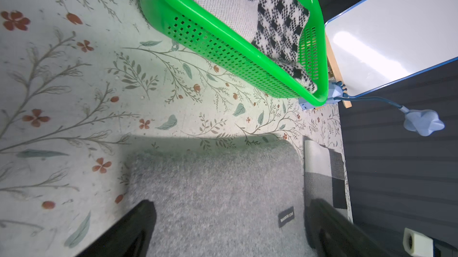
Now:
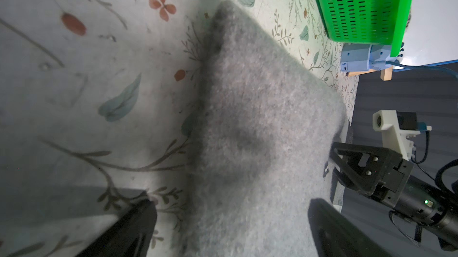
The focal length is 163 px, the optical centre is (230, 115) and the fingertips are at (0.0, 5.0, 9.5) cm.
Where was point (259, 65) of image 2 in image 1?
[160, 185]
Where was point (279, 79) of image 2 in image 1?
[181, 185]
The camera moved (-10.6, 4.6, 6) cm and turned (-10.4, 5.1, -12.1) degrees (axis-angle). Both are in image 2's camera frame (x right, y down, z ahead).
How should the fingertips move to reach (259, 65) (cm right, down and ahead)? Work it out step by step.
Match in image 1: (160, 185)
Lens distortion: small
With the camera's turn undone = (160, 185) rotated by (10.4, -5.1, 12.1) degrees = (136, 137)
Disparity in x = 136 - 259 = -123 px
Pixels from centre = 136 - 230 = -94 px
Depth = (focal length * move right - pixels from centre * move ahead) / disparity = (163 * (-10.6) - (-94) * 6) / (-123) = (-1727.8 - (-564)) / (-123) = -1163.8 / (-123) = 9.5 cm
Right of the camera ~ 1.7 cm
Down from the camera ~ -2.7 cm
Offset = (right, down, depth) - fingertips = (1.7, -2.7, 9.5) - (0.0, 5.0, 9.5) = (1.7, -7.7, 0.0) cm
Between the fingers? no
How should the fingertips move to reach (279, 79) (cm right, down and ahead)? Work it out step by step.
Match in image 1: (181, 185)
Lens distortion: small
With the camera's turn undone = (181, 185) rotated by (10.4, -5.1, 12.1) degrees = (157, 141)
Disparity in x = 157 - 279 = -122 px
Pixels from centre = 157 - 230 = -73 px
Depth = (focal length * move right - pixels from centre * move ahead) / disparity = (163 * (-10.6) - (-73) * 6) / (-122) = (-1727.8 - (-438)) / (-122) = -1289.8 / (-122) = 10.6 cm
Right of the camera = (x - centre x) * depth / focal length = (279 - 230) * 10.6 / 163 = 3.2 cm
Down from the camera = (y - centre y) * depth / focal length = (79 - 115) * 10.6 / 163 = -2.3 cm
Offset = (right, down, depth) - fingertips = (3.2, -2.3, 10.6) - (0.0, 5.0, 9.5) = (3.2, -7.3, 1.1) cm
Between the fingers? no
